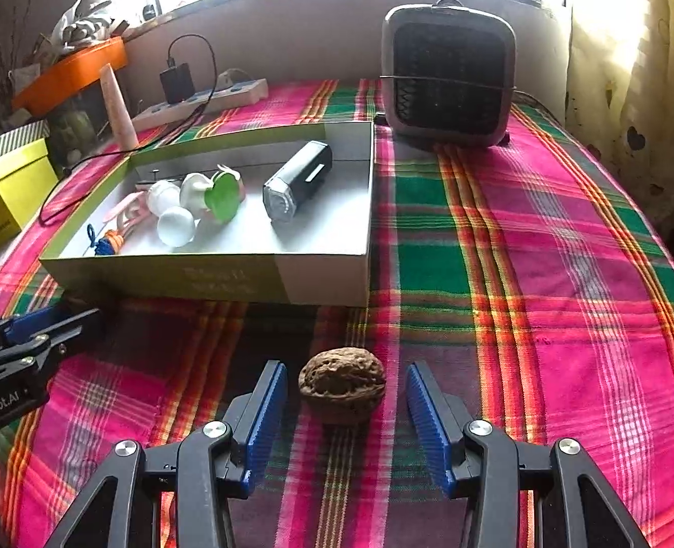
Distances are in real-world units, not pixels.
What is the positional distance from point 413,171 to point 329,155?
67 millimetres

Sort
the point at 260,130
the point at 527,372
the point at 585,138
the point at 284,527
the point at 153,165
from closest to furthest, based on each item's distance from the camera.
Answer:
the point at 284,527
the point at 527,372
the point at 260,130
the point at 153,165
the point at 585,138

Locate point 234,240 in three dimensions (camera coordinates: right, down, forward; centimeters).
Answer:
(-6.4, -2.2, 18.9)

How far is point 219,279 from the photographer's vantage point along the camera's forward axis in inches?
5.63

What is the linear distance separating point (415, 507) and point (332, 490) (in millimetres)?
32

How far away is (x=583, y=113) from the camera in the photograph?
0.435 metres

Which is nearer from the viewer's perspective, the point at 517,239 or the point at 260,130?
the point at 517,239

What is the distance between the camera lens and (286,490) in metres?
0.096

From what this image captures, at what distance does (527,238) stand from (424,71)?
15.9cm

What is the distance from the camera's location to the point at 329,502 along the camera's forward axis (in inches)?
3.61

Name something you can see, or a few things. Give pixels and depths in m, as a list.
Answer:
- box (204,275): 0.142 m
- grey fan heater (448,77): 0.209 m

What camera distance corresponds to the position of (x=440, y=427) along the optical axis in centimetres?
7.4

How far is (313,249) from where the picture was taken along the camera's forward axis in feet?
0.579

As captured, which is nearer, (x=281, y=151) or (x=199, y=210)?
(x=199, y=210)

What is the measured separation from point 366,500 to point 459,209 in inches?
7.00

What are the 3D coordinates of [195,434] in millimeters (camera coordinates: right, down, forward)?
(-39, 43, 70)

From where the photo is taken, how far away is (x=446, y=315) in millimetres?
141

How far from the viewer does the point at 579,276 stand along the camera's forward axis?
14.8cm
